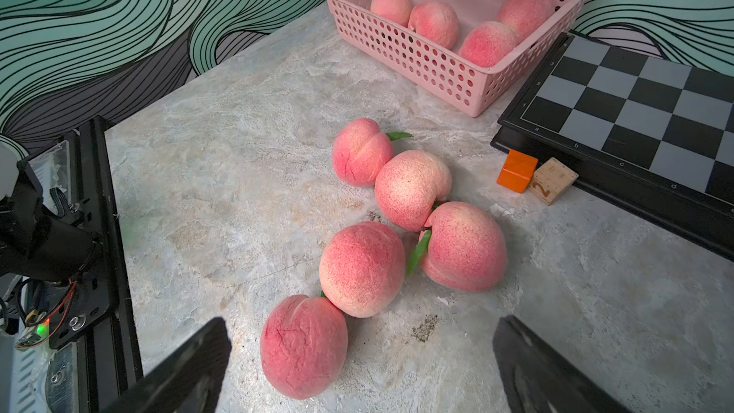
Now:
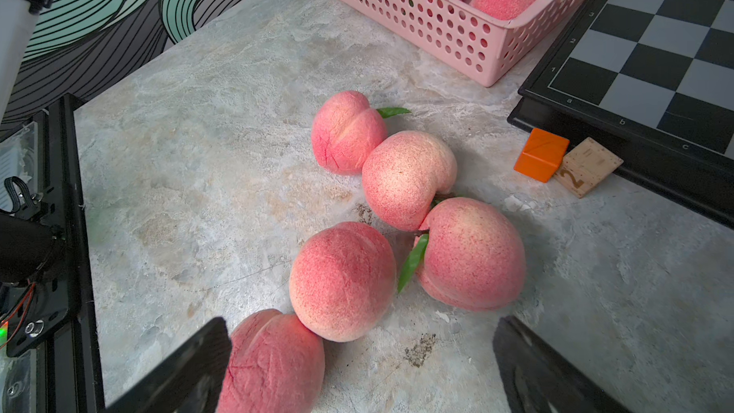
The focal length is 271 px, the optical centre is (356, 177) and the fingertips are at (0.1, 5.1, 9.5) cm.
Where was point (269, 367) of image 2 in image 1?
[309, 331]
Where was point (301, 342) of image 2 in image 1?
[332, 314]
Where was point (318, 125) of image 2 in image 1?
[339, 144]
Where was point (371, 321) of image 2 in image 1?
[388, 296]
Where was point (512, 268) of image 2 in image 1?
[496, 251]
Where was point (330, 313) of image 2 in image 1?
[357, 287]
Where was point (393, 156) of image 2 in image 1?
[402, 169]
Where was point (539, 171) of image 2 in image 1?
[516, 184]
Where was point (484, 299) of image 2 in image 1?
[475, 276]
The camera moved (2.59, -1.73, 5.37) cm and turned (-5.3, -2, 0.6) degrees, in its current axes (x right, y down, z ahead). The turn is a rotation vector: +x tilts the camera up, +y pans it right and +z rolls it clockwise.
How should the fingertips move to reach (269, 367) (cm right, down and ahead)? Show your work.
Same point in image 1: (309, 331)
Lens distortion: small
Corrected for the turn = (309, 331) rotated by (5.3, 2, -0.6) degrees = (322, 299)
Parallax in y = 299 - 367 = -68 px
Pixels from centre = 299 - 177 = 122 px
Depth = (focal length * move down - pixels from centre * move ahead) / parallax = (271 * (-1.73) - 122 * 5.37) / (-68) = (-468.83 - 655.14) / (-68) = -1123.97 / (-68) = 16.5 cm
Right of the camera ≈ -5.3 cm
Down from the camera ≈ 10.8 cm
Offset = (right, down, depth) - fingertips = (-5.3, 10.8, 16.5) - (0.1, 5.1, 9.5) = (-5.4, 5.7, 7.0) cm
Between the fingers? no
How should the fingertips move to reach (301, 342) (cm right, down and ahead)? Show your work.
Same point in image 1: (332, 314)
Lens distortion: small
Corrected for the turn = (332, 314) rotated by (5.3, 2, -0.6) degrees = (344, 284)
Parallax in y = 284 - 342 = -58 px
Pixels from centre = 284 - 177 = 107 px
Depth = (focal length * move down - pixels from centre * move ahead) / parallax = (271 * (-1.73) - 107 * 5.37) / (-58) = (-468.83 - 574.59) / (-58) = -1043.42 / (-58) = 18.0 cm
Right of the camera ≈ -3.7 cm
Down from the camera ≈ 10.3 cm
Offset = (right, down, depth) - fingertips = (-3.7, 10.3, 18.0) - (0.1, 5.1, 9.5) = (-3.8, 5.2, 8.5) cm
Between the fingers? no
